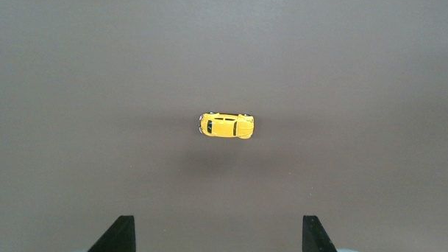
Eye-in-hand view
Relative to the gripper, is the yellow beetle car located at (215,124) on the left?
yes
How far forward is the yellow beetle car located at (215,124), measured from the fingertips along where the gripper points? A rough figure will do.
The approach depth from the fingertips to the yellow beetle car located at (215,124) is about 39 centimeters.
